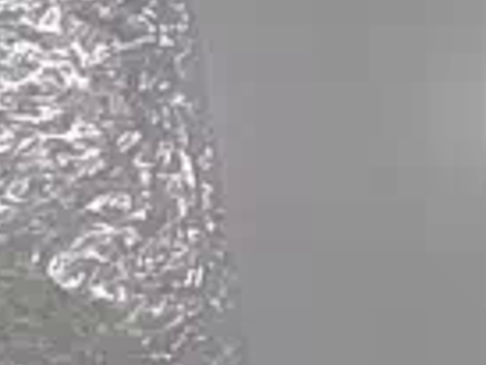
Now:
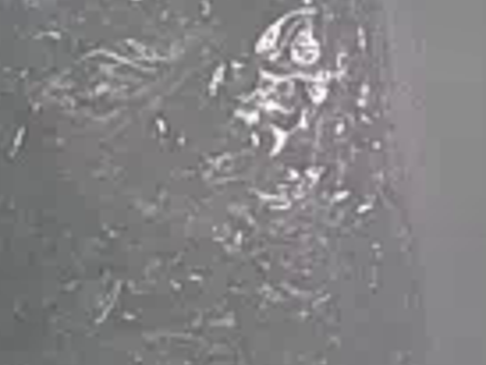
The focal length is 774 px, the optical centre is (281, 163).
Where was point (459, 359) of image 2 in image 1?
[238, 320]
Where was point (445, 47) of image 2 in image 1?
[236, 112]
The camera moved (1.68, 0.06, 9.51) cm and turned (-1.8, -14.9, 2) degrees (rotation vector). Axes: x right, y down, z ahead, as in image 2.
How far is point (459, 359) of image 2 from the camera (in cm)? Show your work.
In image 1: (238, 320)
Lens distortion: small
With the camera's turn undone = (238, 320) rotated by (1.8, 14.9, -2) degrees = (446, 296)
Shift in y = 296 − 359 = -63 px
Pixels from centre = 296 − 163 = 133 px
Depth = (focal length × move down − pixels from centre × move ahead) / shift = (774 × 0.06 − 133 × 9.51) / (-63) = (46.44 − 1264.83) / (-63) = -1218.39 / (-63) = 19.3 cm
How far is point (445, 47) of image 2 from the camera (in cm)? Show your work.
In image 1: (236, 112)
Lens distortion: small
With the camera's turn undone = (236, 112) rotated by (1.8, 14.9, -2) degrees = (437, 84)
Shift in y = 84 − 47 = 37 px
Pixels from centre = 84 − 163 = -79 px
Depth = (focal length × move down − pixels from centre × move ahead) / shift = (774 × 0.06 − (-79) × 9.51) / 37 = (46.44 − (-751.29)) / 37 = 797.73 / 37 = 21.6 cm
